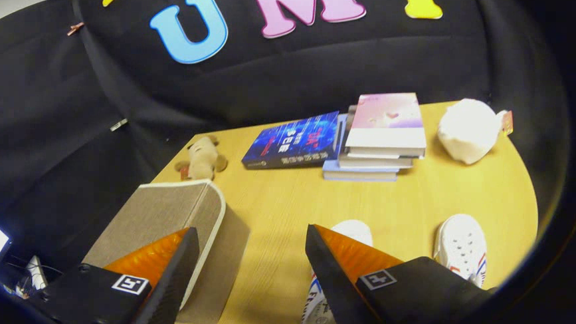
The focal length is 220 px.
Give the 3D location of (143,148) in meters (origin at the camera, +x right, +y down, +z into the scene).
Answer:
(-0.821, -0.076, 1.055)

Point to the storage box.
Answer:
[175, 220]

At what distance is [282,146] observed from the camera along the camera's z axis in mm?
569

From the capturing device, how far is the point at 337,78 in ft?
2.28

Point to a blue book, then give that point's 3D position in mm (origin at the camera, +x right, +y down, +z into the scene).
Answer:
(291,142), at (11, -59, 570)

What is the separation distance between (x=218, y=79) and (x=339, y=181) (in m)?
0.64

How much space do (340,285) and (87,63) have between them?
4.757ft

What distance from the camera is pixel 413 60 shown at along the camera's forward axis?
1.926 feet

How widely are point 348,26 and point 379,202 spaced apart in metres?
0.60

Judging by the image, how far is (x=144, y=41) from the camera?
66.6cm

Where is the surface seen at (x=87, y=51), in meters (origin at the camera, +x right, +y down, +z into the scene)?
(-1.102, -0.693, 0.663)

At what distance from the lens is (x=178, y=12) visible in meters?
0.57

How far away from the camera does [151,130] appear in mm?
1026

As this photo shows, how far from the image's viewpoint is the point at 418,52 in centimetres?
56.2

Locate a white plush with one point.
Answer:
[468,130]

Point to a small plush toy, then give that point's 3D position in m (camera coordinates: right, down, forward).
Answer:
(202, 158), at (-0.266, -0.009, 0.650)

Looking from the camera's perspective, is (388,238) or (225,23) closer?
(388,238)

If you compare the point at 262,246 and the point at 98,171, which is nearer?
the point at 262,246

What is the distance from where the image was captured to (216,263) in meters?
0.29

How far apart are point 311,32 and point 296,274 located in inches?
29.53

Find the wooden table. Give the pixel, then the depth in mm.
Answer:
(281, 207), 477 mm

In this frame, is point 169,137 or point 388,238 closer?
point 388,238
